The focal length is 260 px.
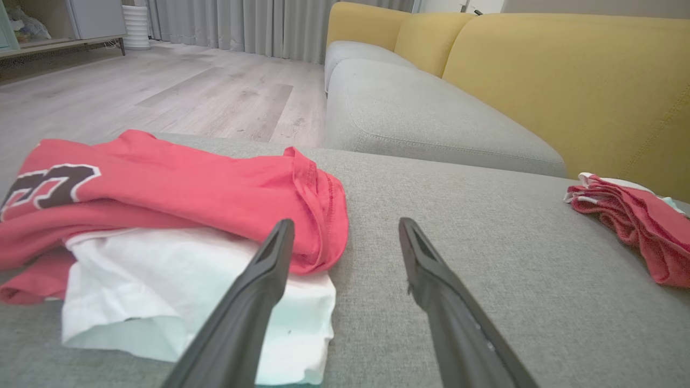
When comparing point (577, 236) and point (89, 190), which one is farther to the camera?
point (577, 236)

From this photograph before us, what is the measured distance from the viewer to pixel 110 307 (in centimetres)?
10.5

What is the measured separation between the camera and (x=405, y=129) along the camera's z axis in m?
0.573

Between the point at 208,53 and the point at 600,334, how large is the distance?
3.509 m

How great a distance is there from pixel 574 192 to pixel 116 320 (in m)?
0.408

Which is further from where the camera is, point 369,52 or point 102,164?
point 369,52

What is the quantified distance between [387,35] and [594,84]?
85.53 inches

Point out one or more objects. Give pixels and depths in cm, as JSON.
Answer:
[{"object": "yellow backrest", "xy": [565, 81], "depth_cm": 72.1}]

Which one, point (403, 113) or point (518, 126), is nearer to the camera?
point (403, 113)

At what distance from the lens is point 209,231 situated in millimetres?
144

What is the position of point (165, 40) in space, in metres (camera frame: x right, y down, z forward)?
(-2.122, -1.820, 3.094)

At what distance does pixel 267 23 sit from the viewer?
10.155 feet

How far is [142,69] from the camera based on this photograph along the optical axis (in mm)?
1920

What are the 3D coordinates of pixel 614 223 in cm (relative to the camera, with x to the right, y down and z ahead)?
(27.8, 3.0, 25.8)

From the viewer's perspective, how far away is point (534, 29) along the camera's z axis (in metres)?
0.871

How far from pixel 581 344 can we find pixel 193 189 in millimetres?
248

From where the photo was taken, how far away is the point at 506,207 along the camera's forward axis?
0.883ft

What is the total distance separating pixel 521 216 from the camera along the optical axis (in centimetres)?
25.7
